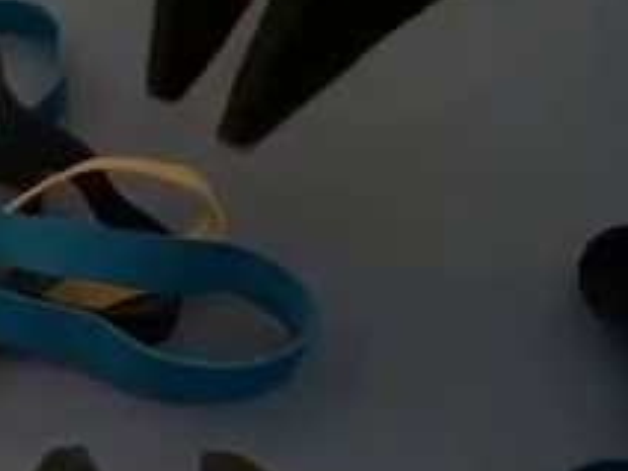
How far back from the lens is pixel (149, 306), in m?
about 0.263 m
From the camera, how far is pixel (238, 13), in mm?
about 286 mm
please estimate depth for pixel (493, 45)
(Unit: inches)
about 15.5 in
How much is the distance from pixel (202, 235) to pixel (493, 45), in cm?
about 15.9 cm
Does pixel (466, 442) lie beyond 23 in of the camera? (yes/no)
no
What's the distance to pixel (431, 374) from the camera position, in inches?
about 10.6 in
